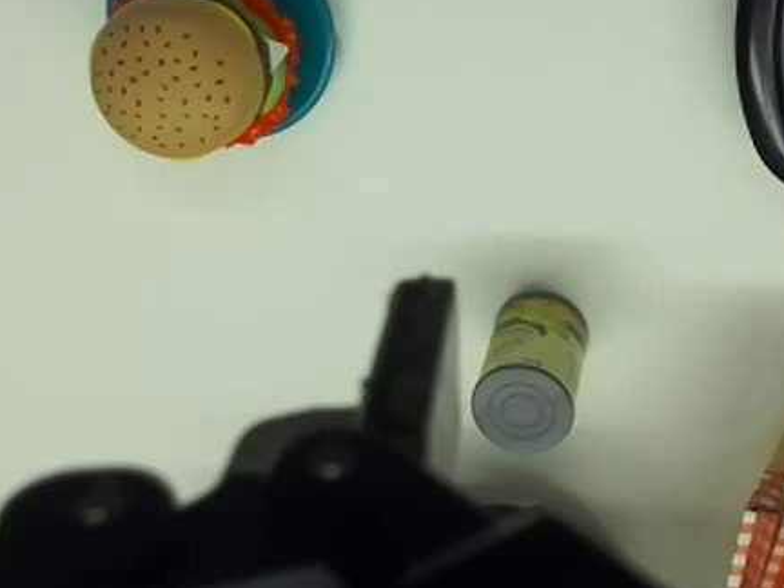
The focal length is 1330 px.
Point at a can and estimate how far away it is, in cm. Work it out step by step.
Location: (527, 387)
Endpoints: (515, 451), (543, 290)
Apparent size = √((543 − 515)² + (451 − 290)²) = 163 px
Actual size ≈ 7.3 cm
Depth = focal length × actual size ÷ apparent size = 1330 × 7.3 ÷ 163 = 59.6 cm
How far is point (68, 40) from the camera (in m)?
0.58
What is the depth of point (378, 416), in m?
0.12
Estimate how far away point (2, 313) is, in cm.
64.3
